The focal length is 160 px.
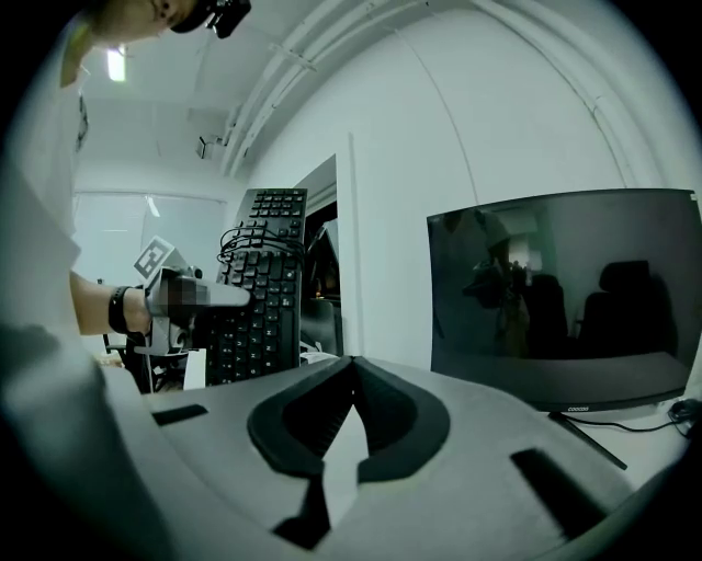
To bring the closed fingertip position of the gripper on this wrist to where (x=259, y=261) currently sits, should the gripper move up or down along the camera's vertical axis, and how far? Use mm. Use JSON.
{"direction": "up", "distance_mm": 72}

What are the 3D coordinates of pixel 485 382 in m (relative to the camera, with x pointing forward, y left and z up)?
(0.226, -0.248, -0.204)

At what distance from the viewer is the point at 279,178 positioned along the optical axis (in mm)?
1309

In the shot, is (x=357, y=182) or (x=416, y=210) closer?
(x=416, y=210)

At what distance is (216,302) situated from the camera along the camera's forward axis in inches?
6.56

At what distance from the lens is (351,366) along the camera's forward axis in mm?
106

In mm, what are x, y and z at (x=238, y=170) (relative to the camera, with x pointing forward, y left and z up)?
(2177, 1927, 1758)

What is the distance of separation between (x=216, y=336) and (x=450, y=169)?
707 mm

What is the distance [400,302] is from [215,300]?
0.533m

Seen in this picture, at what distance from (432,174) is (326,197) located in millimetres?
838

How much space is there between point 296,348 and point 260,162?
2.615 meters

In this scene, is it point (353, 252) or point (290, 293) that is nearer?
point (290, 293)

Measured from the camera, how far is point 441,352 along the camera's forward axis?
0.289 metres

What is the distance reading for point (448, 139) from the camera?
0.428 m

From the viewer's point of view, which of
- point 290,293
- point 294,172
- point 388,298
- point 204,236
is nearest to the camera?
point 290,293

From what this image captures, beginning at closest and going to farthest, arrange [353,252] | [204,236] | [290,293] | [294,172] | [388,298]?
[290,293]
[388,298]
[353,252]
[294,172]
[204,236]

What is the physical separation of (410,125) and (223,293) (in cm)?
81.1

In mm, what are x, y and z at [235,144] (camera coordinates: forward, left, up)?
(1476, 1474, 1638)

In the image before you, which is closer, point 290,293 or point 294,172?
point 290,293

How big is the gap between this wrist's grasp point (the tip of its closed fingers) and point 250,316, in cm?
15.0

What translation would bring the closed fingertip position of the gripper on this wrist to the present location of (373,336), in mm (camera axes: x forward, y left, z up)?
(543, -91, -204)

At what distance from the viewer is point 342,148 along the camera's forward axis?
2.423ft

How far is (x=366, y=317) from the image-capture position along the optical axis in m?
0.672

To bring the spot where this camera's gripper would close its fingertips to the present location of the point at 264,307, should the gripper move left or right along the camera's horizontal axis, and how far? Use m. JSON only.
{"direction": "left", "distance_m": 0.108}

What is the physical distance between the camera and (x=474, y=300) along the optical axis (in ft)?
0.823

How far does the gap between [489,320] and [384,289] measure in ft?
1.324

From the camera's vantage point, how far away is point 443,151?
0.445m
